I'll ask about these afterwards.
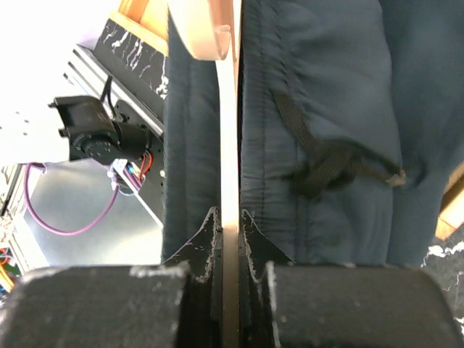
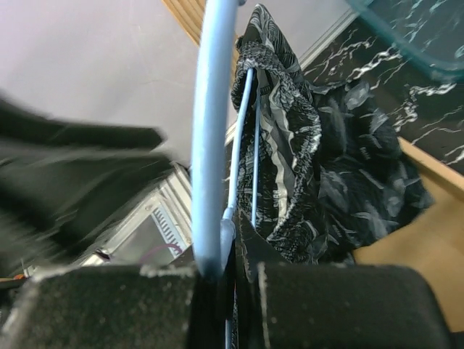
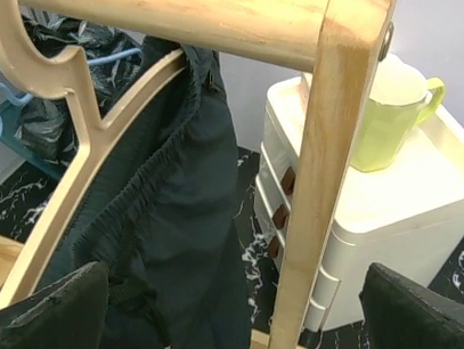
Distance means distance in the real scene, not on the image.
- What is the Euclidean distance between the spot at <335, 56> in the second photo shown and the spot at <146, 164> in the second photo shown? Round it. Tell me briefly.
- It comes to 58cm.
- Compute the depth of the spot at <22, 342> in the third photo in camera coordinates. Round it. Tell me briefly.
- Looks like 9cm.
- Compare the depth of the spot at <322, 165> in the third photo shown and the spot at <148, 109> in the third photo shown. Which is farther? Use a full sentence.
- The spot at <148, 109> in the third photo shown is the more distant one.
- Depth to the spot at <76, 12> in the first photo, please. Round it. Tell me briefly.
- Approximately 58cm.
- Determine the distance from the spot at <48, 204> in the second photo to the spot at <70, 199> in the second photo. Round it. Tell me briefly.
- Around 1cm.
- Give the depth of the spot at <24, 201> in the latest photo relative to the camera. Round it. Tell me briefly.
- Approximately 82cm.
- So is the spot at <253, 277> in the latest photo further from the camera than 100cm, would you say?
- no
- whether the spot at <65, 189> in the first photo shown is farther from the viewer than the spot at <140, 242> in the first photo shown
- yes
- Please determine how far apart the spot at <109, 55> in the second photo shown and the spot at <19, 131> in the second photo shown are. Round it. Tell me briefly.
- Best guess: 36cm.
